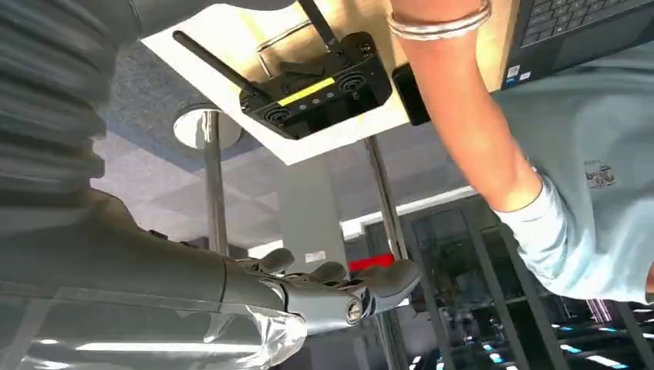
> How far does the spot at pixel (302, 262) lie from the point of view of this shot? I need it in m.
1.095 m
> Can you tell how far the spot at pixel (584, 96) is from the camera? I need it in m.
0.587 m
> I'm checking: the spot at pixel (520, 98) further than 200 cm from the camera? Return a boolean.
false
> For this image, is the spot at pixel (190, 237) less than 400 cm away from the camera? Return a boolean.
true
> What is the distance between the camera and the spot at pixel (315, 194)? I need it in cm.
120.8 cm
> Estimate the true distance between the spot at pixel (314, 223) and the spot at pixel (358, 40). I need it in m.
0.819 m
